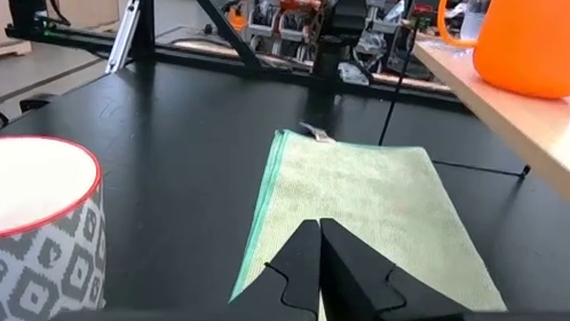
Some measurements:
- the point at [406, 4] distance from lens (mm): 2220
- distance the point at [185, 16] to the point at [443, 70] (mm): 4856
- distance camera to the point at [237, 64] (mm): 717
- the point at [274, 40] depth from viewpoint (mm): 2369
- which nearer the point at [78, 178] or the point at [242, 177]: point at [78, 178]
